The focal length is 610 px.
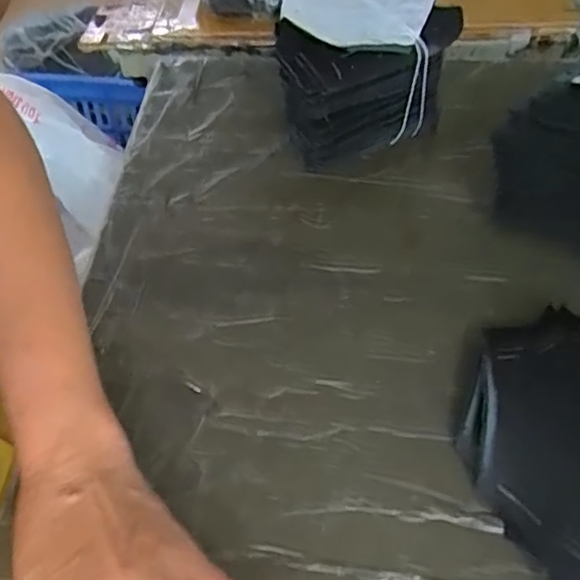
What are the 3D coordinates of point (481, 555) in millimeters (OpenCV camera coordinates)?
(89, 126, 304)

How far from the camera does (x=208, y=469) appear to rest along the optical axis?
1.054ft

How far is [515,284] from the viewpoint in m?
0.40

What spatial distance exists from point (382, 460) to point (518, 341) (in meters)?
0.10

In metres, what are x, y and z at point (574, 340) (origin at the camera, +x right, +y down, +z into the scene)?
(0.158, 0.029, 0.370)

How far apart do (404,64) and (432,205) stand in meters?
0.10

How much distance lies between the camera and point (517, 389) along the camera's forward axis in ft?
1.11

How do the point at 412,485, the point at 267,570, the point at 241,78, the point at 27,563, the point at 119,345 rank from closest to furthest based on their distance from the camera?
the point at 27,563 → the point at 267,570 → the point at 412,485 → the point at 119,345 → the point at 241,78

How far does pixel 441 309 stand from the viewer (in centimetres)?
39.6

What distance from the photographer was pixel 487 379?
0.34 m

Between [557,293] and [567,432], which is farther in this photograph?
[557,293]

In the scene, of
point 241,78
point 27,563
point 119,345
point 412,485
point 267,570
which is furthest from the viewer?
point 241,78

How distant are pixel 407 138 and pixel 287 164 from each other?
0.09 m

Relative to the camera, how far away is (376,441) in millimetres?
338

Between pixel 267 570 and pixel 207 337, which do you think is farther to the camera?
pixel 207 337

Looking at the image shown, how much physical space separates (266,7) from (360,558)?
501 millimetres

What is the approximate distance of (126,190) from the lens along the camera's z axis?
1.475ft

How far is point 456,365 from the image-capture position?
369 millimetres

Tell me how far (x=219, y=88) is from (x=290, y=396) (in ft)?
0.99

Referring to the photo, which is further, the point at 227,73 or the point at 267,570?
the point at 227,73

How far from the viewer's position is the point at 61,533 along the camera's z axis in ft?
0.82

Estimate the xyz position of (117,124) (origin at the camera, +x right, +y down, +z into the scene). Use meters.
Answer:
(-0.278, -0.266, 0.958)

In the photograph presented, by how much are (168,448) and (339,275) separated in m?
0.16
